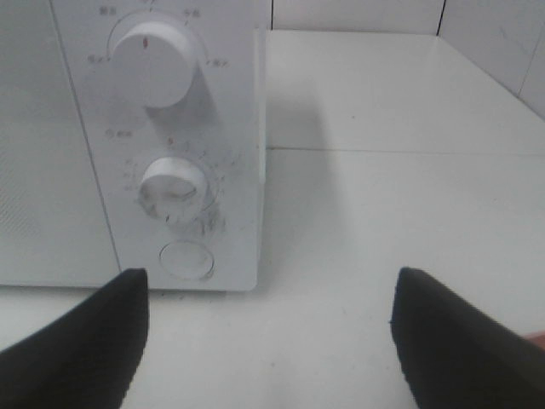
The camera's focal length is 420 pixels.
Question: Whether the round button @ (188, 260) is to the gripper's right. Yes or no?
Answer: no

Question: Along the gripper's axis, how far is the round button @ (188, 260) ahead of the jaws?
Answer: 6 in

